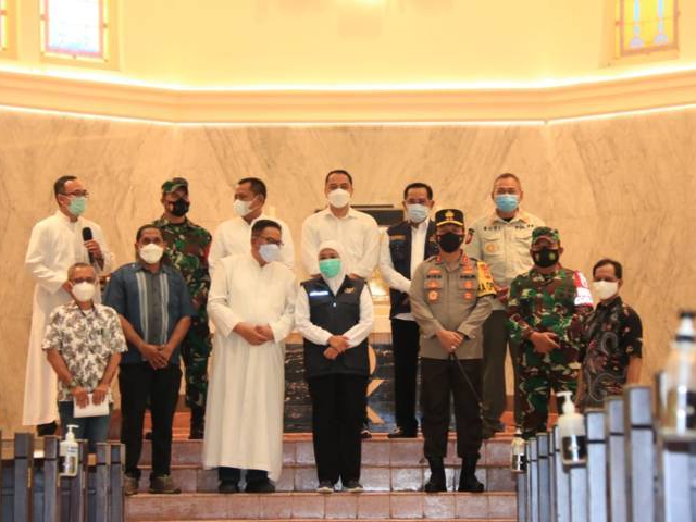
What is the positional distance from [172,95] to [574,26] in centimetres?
407

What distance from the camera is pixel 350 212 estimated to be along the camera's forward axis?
1052cm

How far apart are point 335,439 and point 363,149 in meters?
5.03

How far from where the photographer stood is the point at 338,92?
13.7 m

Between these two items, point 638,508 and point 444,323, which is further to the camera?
point 444,323

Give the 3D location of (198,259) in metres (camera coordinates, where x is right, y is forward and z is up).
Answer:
(-1.13, 10.31, 0.01)

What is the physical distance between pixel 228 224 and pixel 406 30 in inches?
176

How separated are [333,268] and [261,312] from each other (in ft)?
2.05

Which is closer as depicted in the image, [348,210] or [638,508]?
[638,508]

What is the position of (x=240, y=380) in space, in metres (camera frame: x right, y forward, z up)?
(-0.75, 9.56, -0.83)

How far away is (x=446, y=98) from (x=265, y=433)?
17.7 ft

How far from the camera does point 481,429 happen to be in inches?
363

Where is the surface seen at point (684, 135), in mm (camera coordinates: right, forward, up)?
(3123, 12669, 1165)

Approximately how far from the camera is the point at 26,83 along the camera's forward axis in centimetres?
1283

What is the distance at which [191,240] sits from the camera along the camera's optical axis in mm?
10295

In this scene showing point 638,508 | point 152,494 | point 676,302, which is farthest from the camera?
point 676,302

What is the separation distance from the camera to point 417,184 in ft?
34.1

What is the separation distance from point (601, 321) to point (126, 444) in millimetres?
3296

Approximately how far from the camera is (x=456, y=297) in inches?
373

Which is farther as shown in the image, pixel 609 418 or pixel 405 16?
pixel 405 16

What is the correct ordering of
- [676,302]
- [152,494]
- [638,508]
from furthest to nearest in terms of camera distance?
[676,302] > [152,494] > [638,508]

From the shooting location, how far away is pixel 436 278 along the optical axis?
949cm

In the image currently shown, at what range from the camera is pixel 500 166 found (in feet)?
44.4
